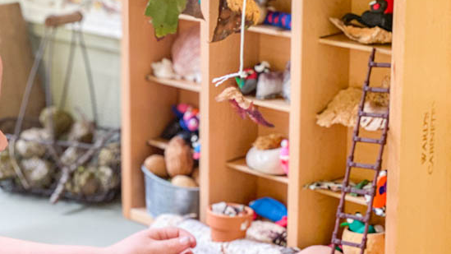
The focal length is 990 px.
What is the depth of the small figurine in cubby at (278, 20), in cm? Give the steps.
Edge pixels: (264, 16), (291, 22)
Actual size ≈ 4.0 cm
Size in the image = √((291 - 264)² + (22 - 16)²) = 28 px
Distance = focal length · actual size / size in the image = 990 · 4.0 / 28 = 141.4 cm
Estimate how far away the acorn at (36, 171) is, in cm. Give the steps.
Edge pixels: (21, 169), (53, 169)
Actual size ≈ 5.6 cm
Size in the image = 53 - 21 = 32 px
Distance = focal length · actual size / size in the image = 990 · 5.6 / 32 = 173.2 cm
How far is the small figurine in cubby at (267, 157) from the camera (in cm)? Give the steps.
Edge pixels: (245, 155), (288, 155)
Actual size ≈ 6.4 cm
Size in the image = 288 - 245 = 43 px
Distance = focal length · actual size / size in the image = 990 · 6.4 / 43 = 147.3 cm
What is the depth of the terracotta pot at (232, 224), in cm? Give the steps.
Edge pixels: (206, 219), (253, 219)
Actual size ≈ 6.8 cm
Size in the image = 253 - 206 = 47 px
Distance = focal length · actual size / size in the image = 990 · 6.8 / 47 = 143.2 cm
